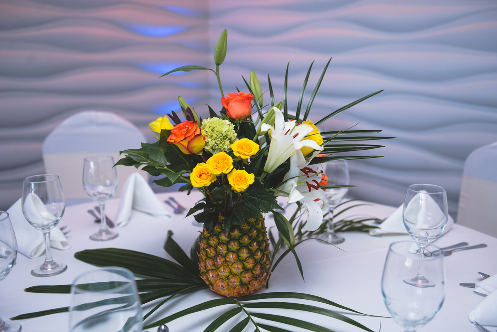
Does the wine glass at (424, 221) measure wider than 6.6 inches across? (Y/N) N.
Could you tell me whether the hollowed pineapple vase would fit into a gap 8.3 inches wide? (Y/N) Y.
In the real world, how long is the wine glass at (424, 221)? 7.4 inches.
